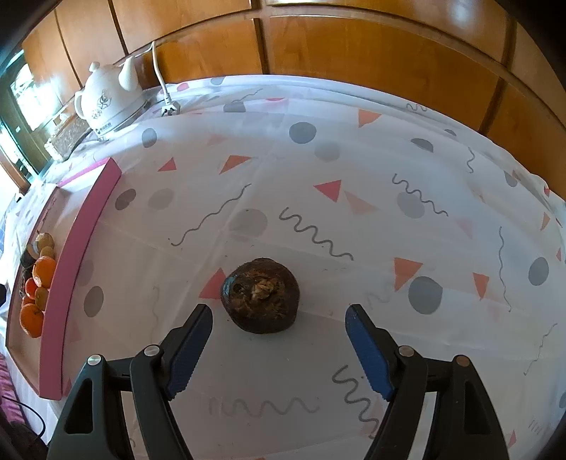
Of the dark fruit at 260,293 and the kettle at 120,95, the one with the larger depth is the kettle.
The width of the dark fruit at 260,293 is 0.044 meters.
